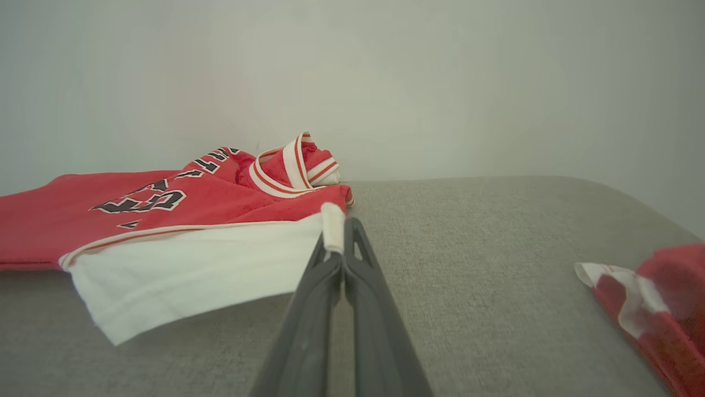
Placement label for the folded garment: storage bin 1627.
(1) which one is more distant the surface at column 634, row 361 or the surface at column 70, row 46
Tell me briefly.
Solution: The surface at column 70, row 46, by depth.
(2) Which is closest to the camera between the surface at column 146, row 344 and the pale wall @ column 440, row 82? Answer in a sentence.
Solution: The surface at column 146, row 344 is the nearer one.
(3) So how far is the pale wall @ column 440, row 82 from the surface at column 227, row 35? Tell me briefly.
Solution: Just about 32 centimetres.
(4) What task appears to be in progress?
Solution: Manipulating a garment with a gripper.
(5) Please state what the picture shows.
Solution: The picture shows a gripper at the edge of red and white fabric lying on a grey surface in front of a pale wall.
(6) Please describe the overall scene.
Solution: A dark two-fingered gripper extends over a grey surface, with its tips at the edge of a white piece of fabric. A red garment with dark, white-outlined lettering and striped trim lies on the left, and another red and white piece of fabric is partly visible at the right edge. A plain pale wall stands in the background.
(7) Which is farther out, the surface at column 227, row 35 or the surface at column 474, row 280? Answer in a sentence.
Solution: The surface at column 227, row 35 is the more distant one.
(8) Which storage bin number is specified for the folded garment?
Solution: The specified storage bin number is 1627.
